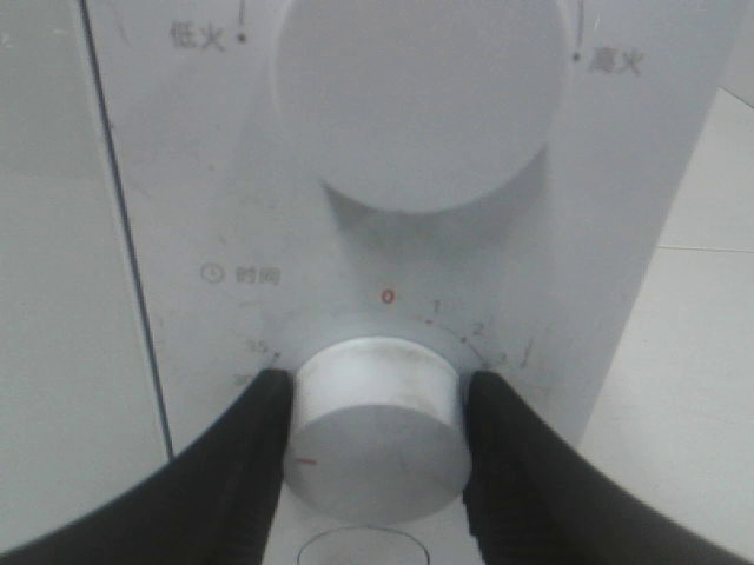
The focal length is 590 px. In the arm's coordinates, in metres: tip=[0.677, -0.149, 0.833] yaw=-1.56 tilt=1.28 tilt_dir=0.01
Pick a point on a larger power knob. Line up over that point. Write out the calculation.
Larger power knob: pixel (412, 95)
Where the gripper would land: (378, 413)
Offset right in the image ≈ 0.004 m
Offset up in the image ≈ -0.007 m (measured parallel to the ground, though from here the point appears above the landing spot)
Image right, in the arm's axes = (cos(yaw), sin(yaw)) = (cos(-1.56), sin(-1.56)) = (0.011, -1.000)
Image up, in the arm's axes = (-sin(yaw), cos(yaw)) = (1.000, 0.011)
Move = offset right · image right + offset up · image up = 0.004 · (0.011, -1.000) + (-0.007) · (1.000, 0.011) = (-0.007, -0.004) m
New position = tip + move = (0.677, -0.149) + (-0.007, -0.004) = (0.670, -0.153) m
Distance to move = √((-0.007)² + (-0.004)²) = 0.008 m
Lined up already (within 0.02 m)? 0.008 < 0.02, so yes
